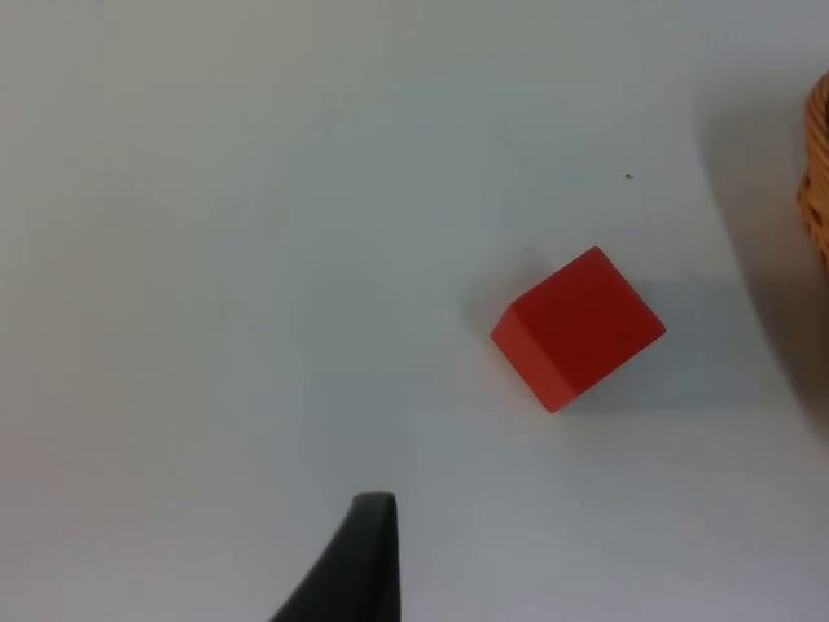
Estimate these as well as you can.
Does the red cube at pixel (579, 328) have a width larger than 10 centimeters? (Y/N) N
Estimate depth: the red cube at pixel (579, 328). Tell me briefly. 33.3 centimeters or so.
